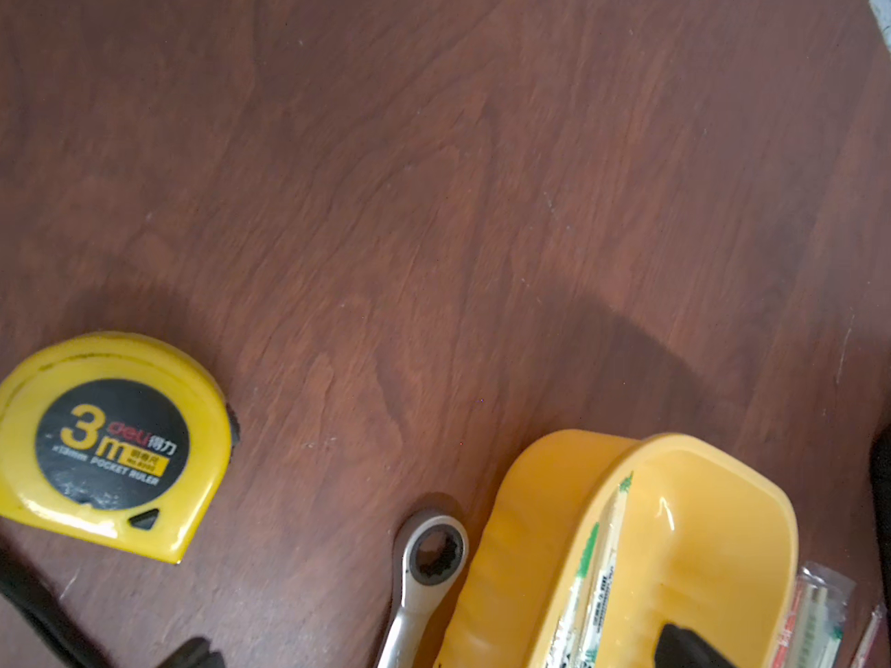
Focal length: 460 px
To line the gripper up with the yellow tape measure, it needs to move 9.2 cm to the left.
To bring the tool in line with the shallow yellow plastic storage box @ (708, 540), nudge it right.
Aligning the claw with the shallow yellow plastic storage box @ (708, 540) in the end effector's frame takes 13.8 cm to the right and 9.3 cm down.
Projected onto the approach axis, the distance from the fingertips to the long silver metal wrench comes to 9.0 cm.
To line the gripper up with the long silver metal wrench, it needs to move 0.6 cm to the left.
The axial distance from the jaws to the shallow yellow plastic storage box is 11.9 cm.
